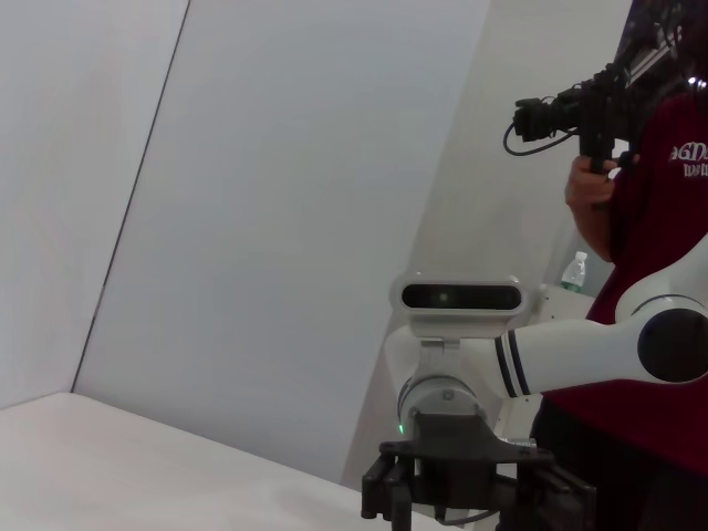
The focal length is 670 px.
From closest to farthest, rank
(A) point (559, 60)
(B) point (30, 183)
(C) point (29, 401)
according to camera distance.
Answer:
(B) point (30, 183), (C) point (29, 401), (A) point (559, 60)

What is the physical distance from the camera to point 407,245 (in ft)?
3.090

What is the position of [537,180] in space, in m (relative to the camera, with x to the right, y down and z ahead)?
(0.543, -0.251, 1.934)

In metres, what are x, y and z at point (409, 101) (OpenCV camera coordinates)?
(0.086, -0.231, 0.929)

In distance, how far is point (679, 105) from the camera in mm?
1044

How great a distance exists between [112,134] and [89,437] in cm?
36.3

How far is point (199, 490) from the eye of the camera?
0.755 metres

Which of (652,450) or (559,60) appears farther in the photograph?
(559,60)

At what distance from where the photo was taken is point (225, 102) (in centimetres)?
90.9

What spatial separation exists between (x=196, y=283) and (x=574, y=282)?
1528 mm

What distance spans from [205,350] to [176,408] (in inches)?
3.65

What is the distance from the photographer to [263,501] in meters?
0.778

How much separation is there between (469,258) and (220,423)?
45.20 inches

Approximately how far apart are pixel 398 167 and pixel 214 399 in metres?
0.417

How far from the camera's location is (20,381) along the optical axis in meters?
0.806

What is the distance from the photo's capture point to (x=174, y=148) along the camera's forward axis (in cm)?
90.7

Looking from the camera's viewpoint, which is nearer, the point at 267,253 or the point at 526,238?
the point at 267,253

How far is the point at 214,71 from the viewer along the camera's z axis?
906 millimetres

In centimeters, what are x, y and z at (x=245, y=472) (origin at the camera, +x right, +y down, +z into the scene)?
(-12.8, 25.7, 84.9)

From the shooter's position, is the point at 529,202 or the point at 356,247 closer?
the point at 356,247

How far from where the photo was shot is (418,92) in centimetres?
92.9

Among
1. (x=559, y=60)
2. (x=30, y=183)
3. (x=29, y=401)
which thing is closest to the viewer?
(x=30, y=183)

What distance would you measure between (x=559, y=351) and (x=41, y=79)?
0.562 meters
